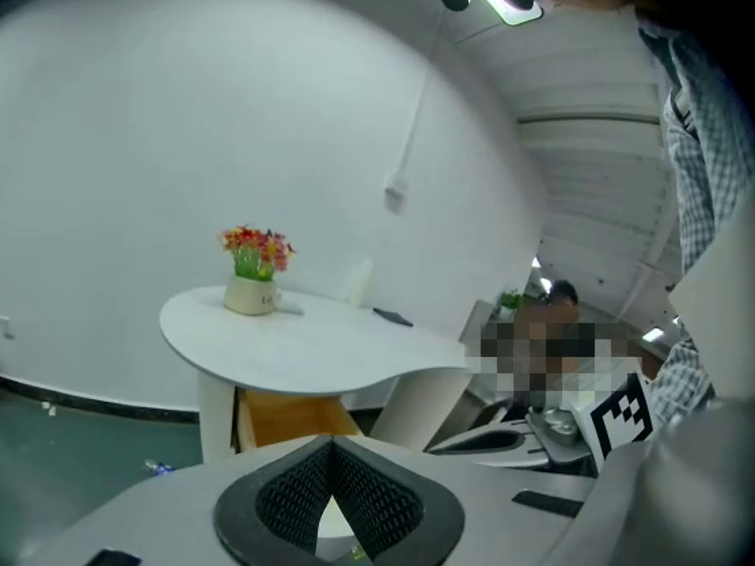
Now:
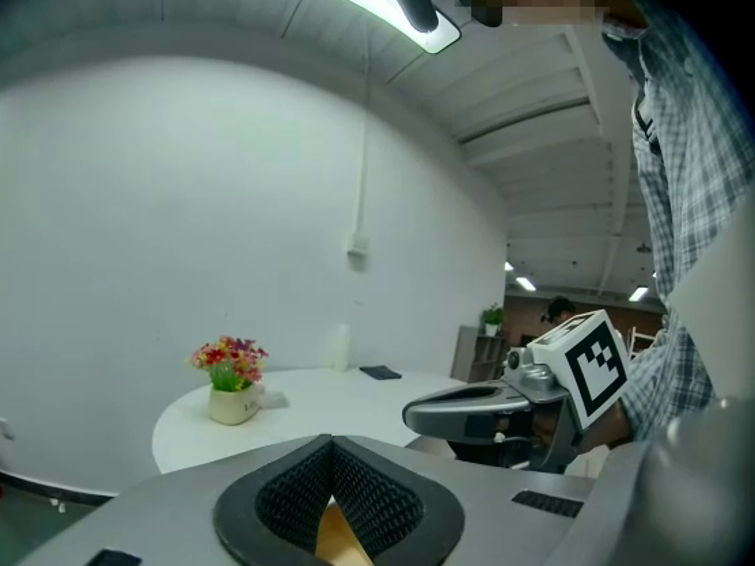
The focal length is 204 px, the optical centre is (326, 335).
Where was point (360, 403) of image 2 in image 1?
[373, 331]
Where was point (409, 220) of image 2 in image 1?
[452, 179]
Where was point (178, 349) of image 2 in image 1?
[198, 251]
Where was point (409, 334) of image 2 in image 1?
[427, 291]
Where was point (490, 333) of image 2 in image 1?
[504, 315]
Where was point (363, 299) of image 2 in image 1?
[391, 242]
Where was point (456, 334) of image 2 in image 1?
[472, 306]
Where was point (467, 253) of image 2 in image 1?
[501, 231]
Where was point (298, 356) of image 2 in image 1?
[316, 282]
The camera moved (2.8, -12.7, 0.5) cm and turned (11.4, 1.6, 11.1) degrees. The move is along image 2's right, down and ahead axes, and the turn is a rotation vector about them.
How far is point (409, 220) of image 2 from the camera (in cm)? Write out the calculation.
Match in image 1: (452, 179)
Lens distortion: too large to triangulate
Estimated depth ≈ 102.0 cm
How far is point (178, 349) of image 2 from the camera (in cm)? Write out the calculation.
Match in image 1: (198, 251)
Lens distortion: too large to triangulate
Estimated depth ≈ 65.2 cm
